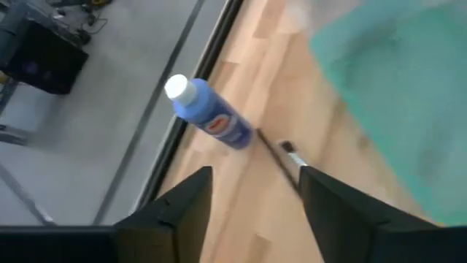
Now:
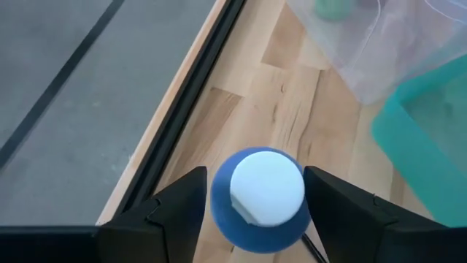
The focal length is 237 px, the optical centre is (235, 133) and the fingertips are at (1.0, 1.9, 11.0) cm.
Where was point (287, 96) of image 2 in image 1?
[267, 58]
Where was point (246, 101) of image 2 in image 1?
[240, 66]
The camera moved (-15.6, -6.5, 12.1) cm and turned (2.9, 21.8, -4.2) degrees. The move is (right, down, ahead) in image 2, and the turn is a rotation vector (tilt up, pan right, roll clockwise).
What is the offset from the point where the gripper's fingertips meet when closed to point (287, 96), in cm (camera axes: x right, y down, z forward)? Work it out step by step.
In image 1: (267, 58)
Lens distortion: small
Without the rotation = (267, 58) rotated by (-2.9, -21.8, 4.2) degrees = (181, 69)
Parallax in x = 181 − 287 = -106 px
Pixels from centre = 181 − 235 = -54 px
Depth = (focal length × move right − pixels from centre × move ahead) ÷ parallax = (237 × (-15.6) − (-54) × 12.1) ÷ (-106) = (-3697.2 − (-653.4)) ÷ (-106) = -3043.8 ÷ (-106) = 28.7 cm
Right of the camera = (x − centre x) × depth ÷ focal length = (287 − 235) × 28.7 ÷ 237 = 6.3 cm
Down from the camera = (y − centre y) × depth ÷ focal length = (96 − 133) × 28.7 ÷ 237 = -4.5 cm
From the fingertips = (right, down, depth) − fingertips = (6.3, -4.5, 28.7) − (1.0, 1.9, 11.0) = (5.3, -6.4, 17.7) cm
Is that point where the fingertips would close? no
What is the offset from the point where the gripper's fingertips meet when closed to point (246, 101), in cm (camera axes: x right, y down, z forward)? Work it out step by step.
In image 1: (240, 66)
Lens distortion: small
Without the rotation = (240, 66) rotated by (-2.9, -21.8, 4.2) degrees = (152, 72)
Parallax in x = 152 − 246 = -94 px
Pixels from centre = 152 − 235 = -83 px
Depth = (focal length × move right − pixels from centre × move ahead) ÷ parallax = (237 × (-15.6) − (-83) × 12.1) ÷ (-94) = (-3697.2 − (-1004.3)) ÷ (-94) = -2692.9 ÷ (-94) = 28.6 cm
Right of the camera = (x − centre x) × depth ÷ focal length = (246 − 235) × 28.6 ÷ 237 = 1.3 cm
Down from the camera = (y − centre y) × depth ÷ focal length = (101 − 133) × 28.6 ÷ 237 = -3.9 cm
From the fingertips = (right, down, depth) − fingertips = (1.3, -3.9, 28.6) − (1.0, 1.9, 11.0) = (0.3, -5.8, 17.6) cm
Is that point where the fingertips would close? no
